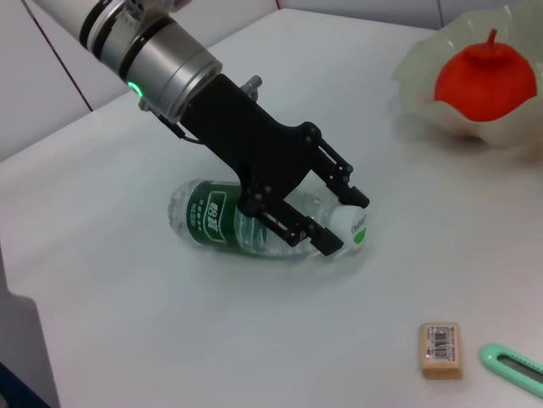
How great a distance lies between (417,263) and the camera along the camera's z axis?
375mm

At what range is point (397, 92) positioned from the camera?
0.581 metres

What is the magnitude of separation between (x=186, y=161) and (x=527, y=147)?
37.6 centimetres

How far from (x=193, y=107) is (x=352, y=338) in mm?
187

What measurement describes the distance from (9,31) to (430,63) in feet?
2.103

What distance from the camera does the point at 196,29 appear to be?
0.933 meters

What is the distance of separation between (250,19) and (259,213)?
2.343 feet

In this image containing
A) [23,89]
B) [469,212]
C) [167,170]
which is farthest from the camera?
[23,89]

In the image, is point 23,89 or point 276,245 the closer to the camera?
point 276,245

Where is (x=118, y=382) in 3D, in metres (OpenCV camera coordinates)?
(-0.118, 0.131, 0.386)

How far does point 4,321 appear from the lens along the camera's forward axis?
98.6 centimetres

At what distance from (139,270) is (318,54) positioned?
1.411 ft

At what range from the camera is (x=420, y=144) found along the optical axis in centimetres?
49.0

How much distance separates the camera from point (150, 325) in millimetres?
421

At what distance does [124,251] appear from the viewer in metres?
0.521

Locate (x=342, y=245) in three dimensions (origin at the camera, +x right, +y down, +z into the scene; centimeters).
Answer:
(4.7, 2.9, 37.5)

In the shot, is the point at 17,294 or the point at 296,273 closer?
the point at 296,273

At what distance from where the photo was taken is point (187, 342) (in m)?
0.392

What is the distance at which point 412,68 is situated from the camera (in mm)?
509

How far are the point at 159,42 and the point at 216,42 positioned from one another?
2.138 feet

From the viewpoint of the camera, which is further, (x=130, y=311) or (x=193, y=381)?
(x=130, y=311)

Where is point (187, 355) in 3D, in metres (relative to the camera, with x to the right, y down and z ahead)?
(-0.067, 0.111, 0.382)

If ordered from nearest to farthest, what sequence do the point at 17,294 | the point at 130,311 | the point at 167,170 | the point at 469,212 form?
the point at 469,212, the point at 130,311, the point at 17,294, the point at 167,170
